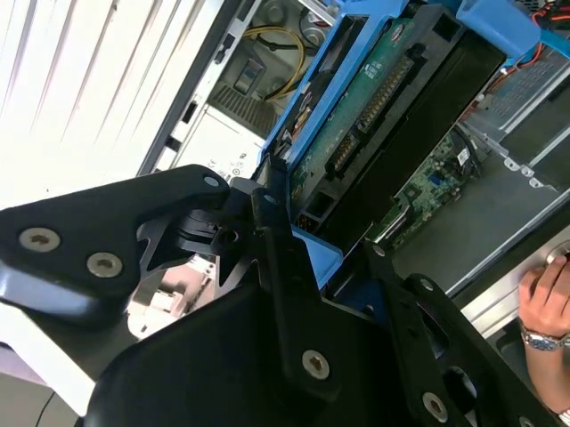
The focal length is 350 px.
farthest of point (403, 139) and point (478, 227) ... Point (478, 227)
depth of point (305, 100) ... 19.1 cm
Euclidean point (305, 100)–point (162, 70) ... 31.6 cm
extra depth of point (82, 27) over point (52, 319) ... 34.6 cm
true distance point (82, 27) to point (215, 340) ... 47.7 cm
